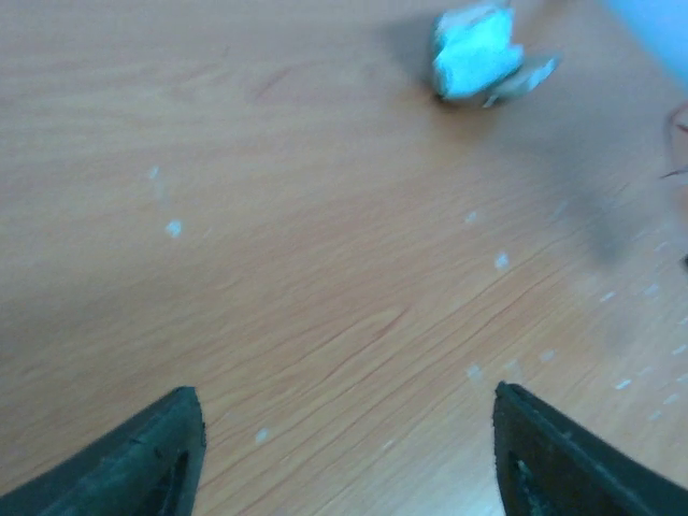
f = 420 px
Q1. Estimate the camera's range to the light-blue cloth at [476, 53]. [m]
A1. 0.373

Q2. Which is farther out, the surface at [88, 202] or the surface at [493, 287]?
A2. surface at [493, 287]

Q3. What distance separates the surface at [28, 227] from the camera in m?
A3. 0.182

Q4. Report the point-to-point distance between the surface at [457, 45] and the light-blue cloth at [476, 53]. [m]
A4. 0.022

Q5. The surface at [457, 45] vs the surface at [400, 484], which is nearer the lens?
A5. surface at [400, 484]

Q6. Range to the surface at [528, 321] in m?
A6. 0.285

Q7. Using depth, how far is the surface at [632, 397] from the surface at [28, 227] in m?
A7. 0.376

